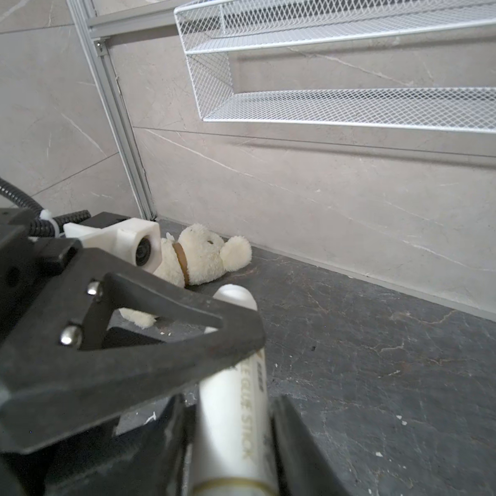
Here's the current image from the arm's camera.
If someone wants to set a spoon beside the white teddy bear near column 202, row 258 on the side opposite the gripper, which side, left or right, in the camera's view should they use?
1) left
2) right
1
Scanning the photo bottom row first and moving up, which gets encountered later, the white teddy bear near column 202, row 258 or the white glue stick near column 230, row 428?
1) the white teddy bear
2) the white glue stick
1
